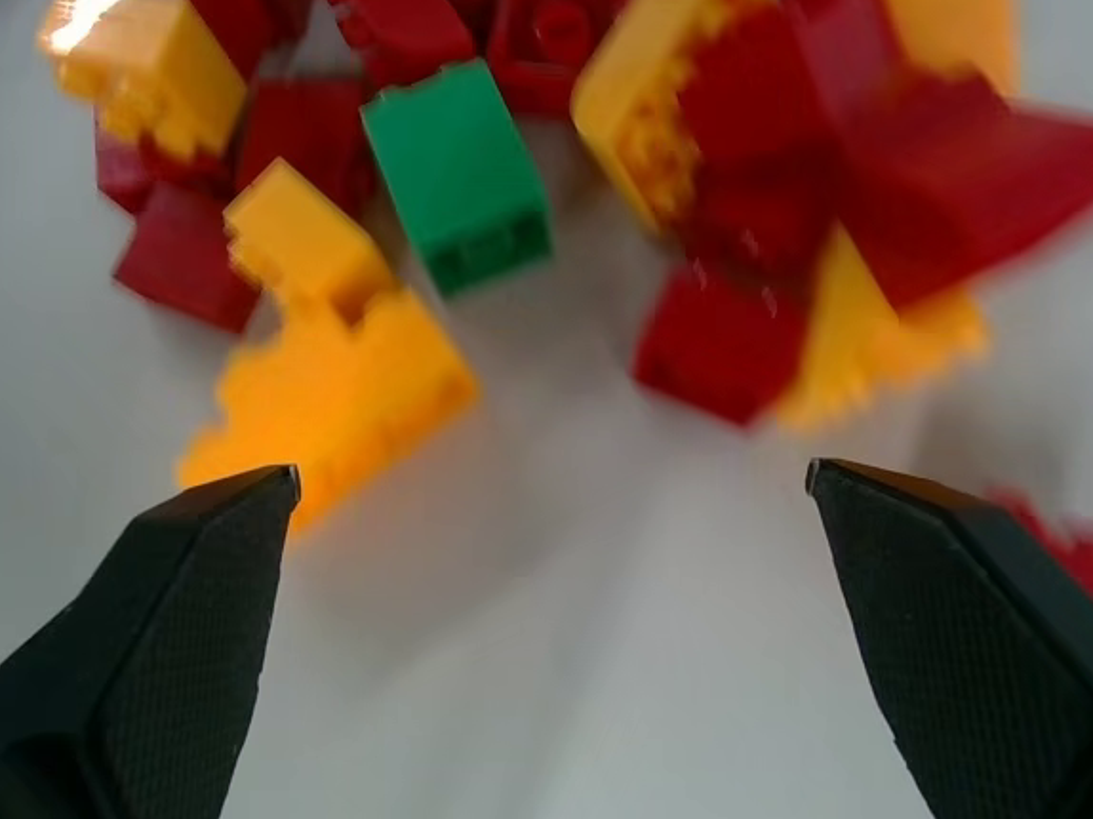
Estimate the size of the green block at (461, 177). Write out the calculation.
True span ≈ 4.2 cm
Opposite edges: (423, 83), (500, 273)
Span in the image = √((500 − 423)² + (273 − 83)²) = 205 px
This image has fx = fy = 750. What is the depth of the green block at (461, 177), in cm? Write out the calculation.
Distance from the camera = focal length × true span ÷ span in the image = 750 × 4.2 ÷ 205 = 15.4 cm
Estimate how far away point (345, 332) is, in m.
0.147
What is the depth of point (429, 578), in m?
0.161
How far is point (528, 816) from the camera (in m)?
0.149
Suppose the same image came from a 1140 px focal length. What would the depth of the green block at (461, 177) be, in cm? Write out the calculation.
Distance from the camera = focal length × true span ÷ span in the image = 1140 × 4.2 ÷ 205 = 23.4 cm
